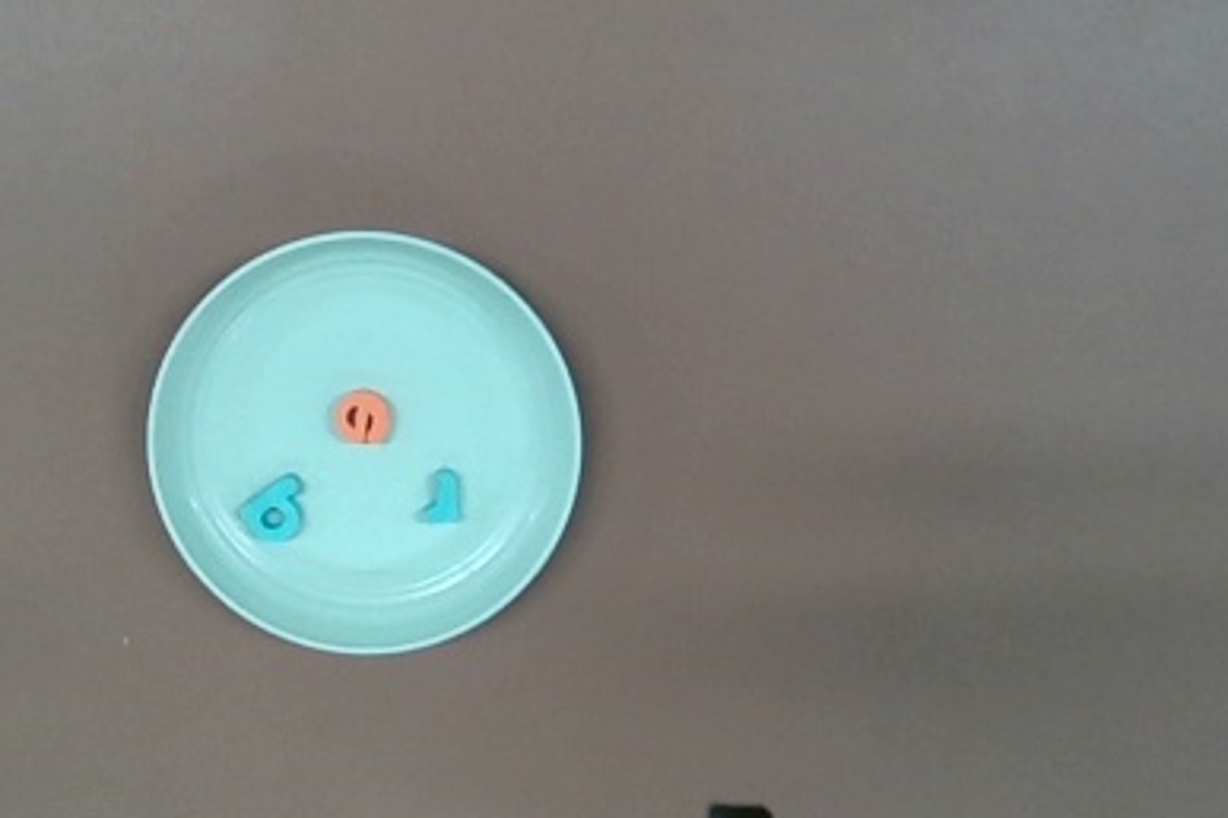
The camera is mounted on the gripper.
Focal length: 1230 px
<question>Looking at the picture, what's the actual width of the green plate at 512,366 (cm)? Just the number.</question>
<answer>20.0</answer>
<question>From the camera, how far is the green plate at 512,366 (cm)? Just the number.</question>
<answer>57.2</answer>
